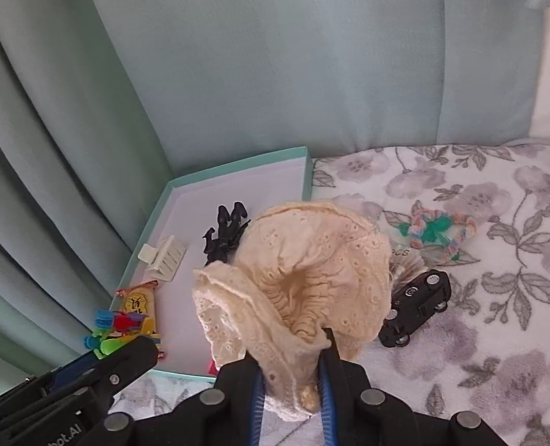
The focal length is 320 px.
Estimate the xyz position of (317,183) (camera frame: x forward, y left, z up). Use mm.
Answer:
(391, -53, 50)

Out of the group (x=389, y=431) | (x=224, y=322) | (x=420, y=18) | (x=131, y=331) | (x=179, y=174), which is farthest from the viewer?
(x=179, y=174)

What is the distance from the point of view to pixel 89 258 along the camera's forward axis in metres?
0.356

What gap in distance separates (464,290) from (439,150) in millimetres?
193

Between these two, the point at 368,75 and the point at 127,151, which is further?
the point at 127,151

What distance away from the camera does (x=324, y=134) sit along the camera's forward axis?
392 mm

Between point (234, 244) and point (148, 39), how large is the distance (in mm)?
271

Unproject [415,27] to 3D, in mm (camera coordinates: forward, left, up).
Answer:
(250, -135, 200)

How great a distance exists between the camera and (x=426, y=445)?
0.057 meters

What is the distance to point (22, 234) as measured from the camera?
0.276m

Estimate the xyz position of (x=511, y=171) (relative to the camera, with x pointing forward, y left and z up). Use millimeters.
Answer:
(289, -273, 68)

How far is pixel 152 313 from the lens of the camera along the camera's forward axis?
32.2 cm

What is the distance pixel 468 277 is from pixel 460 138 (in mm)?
197

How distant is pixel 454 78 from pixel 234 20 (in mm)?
243

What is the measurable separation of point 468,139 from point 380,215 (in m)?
0.167

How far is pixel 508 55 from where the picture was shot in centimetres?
22.9

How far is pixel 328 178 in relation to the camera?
389 millimetres

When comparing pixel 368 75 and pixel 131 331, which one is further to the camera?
pixel 368 75

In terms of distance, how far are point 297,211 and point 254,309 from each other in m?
0.044

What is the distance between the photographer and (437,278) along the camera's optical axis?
21.7 centimetres

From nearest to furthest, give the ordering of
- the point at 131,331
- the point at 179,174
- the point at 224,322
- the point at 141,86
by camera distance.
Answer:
the point at 224,322 → the point at 131,331 → the point at 141,86 → the point at 179,174

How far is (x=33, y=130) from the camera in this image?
27.6 centimetres

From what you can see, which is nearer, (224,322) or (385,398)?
(385,398)
